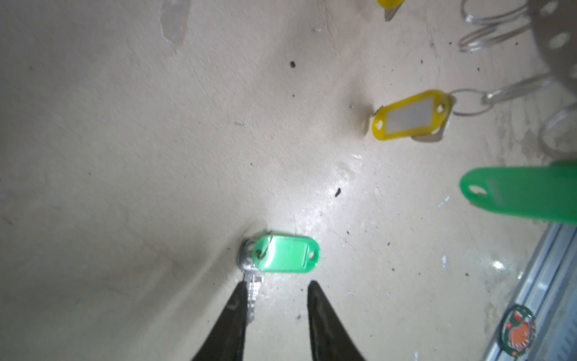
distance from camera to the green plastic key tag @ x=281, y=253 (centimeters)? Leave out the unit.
13
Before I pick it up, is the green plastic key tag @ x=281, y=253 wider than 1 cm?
yes
